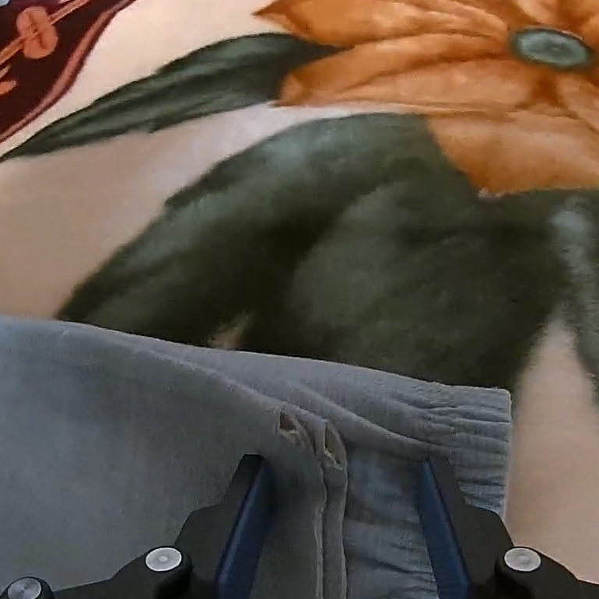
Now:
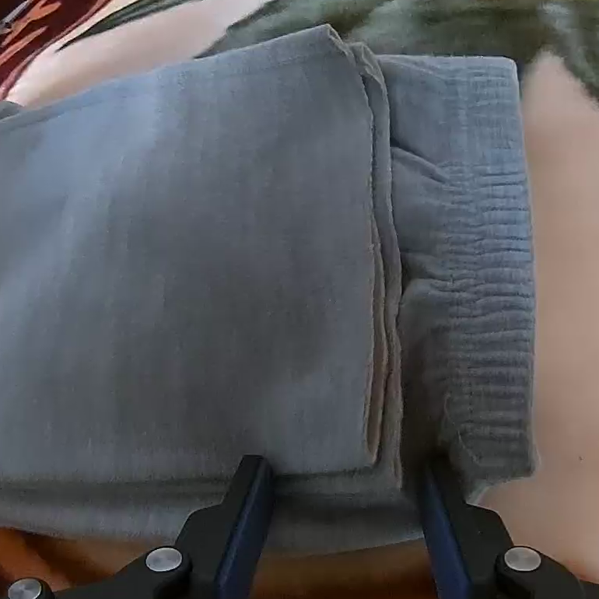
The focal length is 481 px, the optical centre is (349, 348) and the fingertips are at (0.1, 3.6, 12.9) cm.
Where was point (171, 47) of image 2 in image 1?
[98, 214]
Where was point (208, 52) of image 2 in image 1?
[136, 249]
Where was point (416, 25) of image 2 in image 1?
[396, 248]
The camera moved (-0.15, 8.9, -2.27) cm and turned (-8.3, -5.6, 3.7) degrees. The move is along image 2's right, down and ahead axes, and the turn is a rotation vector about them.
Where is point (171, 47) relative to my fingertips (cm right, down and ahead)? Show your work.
In image 1: (98, 214)
Lens distortion: too large to triangulate
Depth by eye ≈ 22.4 cm
Right of the camera ≈ -10.3 cm
Down from the camera ≈ -17.4 cm
Offset = (right, down, depth) − fingertips = (-10.3, -17.4, 22.4) − (0.1, 3.6, 12.9) = (-10.4, -21.0, 9.5) cm
Between the fingers? no
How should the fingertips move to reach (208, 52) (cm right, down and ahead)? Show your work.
In image 1: (136, 249)
Lens distortion: too large to triangulate
Depth by eye ≈ 21.0 cm
Right of the camera ≈ -7.4 cm
Down from the camera ≈ -15.6 cm
Offset = (right, down, depth) − fingertips = (-7.4, -15.6, 21.0) − (0.1, 3.6, 12.9) = (-7.5, -19.2, 8.1) cm
Between the fingers? no
